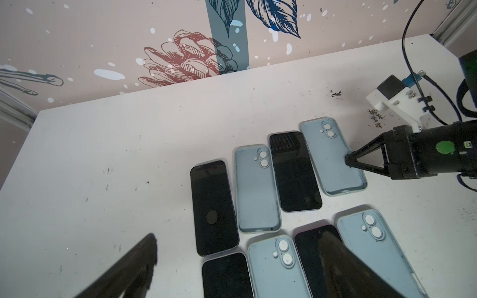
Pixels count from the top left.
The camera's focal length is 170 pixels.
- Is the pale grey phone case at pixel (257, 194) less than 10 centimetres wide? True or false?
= true
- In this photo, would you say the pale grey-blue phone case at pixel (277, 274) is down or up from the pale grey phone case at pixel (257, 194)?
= down
